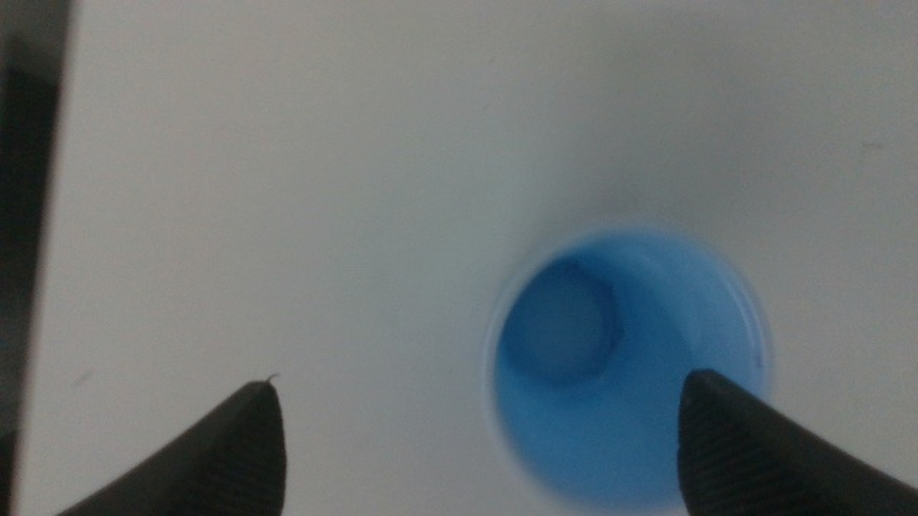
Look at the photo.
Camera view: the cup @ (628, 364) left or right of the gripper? The answer is right.
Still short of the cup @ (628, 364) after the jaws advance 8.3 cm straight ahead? Yes.
